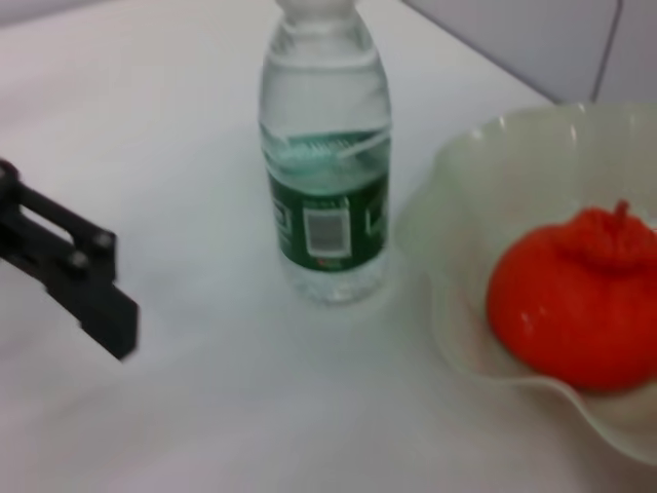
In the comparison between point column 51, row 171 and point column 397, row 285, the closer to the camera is point column 397, row 285.
